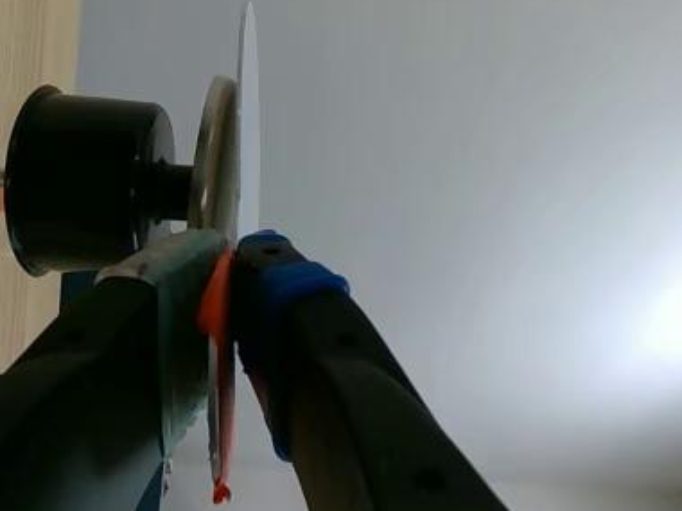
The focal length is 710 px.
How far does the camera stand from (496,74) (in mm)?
1208

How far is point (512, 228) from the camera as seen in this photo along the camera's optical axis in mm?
1527

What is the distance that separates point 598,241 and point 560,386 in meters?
0.661

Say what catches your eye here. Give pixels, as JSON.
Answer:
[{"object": "metal cap", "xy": [210, 156]}]

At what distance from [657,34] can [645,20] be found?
3.7 cm

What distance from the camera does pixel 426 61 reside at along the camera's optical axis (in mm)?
1186

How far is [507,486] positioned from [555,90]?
6.095 ft

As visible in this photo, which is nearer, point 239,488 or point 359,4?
point 359,4

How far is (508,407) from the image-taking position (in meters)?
2.185

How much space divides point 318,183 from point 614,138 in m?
0.566

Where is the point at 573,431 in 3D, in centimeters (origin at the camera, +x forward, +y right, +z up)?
(229.6, 74.0, -56.1)

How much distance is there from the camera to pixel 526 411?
2192 millimetres

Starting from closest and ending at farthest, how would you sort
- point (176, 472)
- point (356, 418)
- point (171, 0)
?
1. point (356, 418)
2. point (171, 0)
3. point (176, 472)

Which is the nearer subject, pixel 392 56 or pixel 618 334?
pixel 392 56

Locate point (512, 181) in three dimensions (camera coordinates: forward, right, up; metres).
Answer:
(1.415, 0.339, 0.147)

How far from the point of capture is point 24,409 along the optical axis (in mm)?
71

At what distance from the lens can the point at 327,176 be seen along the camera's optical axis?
1409 millimetres

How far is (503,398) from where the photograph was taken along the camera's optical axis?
2.133m
